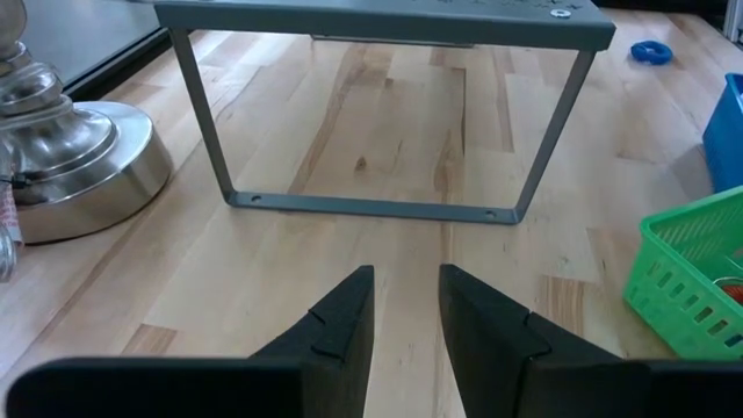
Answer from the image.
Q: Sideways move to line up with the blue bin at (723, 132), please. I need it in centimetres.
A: 27.1 centimetres to the right
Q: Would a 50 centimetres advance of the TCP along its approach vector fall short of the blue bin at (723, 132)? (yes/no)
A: No
